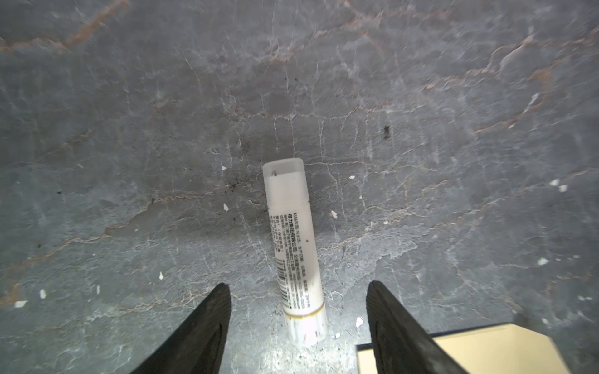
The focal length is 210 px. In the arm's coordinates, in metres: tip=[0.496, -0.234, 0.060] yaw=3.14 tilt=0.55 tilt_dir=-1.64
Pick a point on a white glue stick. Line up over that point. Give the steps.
White glue stick: at (293, 246)
Going straight down, the gripper lands at: (295, 279)
Error right in the image ≈ -0.001 m
Error up in the image ≈ 0.017 m
Image right, in the arm's axes = (cos(yaw), sin(yaw)) = (cos(3.14), sin(3.14)) = (-1.000, 0.002)
Image up, in the arm's axes = (-sin(yaw), cos(yaw)) = (-0.002, -1.000)
Move = error right · image right + error up · image up = -0.001 · (-1.000, 0.002) + 0.017 · (-0.002, -1.000) = (0.001, -0.017) m
Goal = tip + move = (0.496, -0.234) + (0.001, -0.017) = (0.497, -0.251) m
Distance to move = √(0.001² + (-0.017)²) = 0.017 m
Lined up to begin with (within 0.02 m)? 0.017 < 0.02, so yes
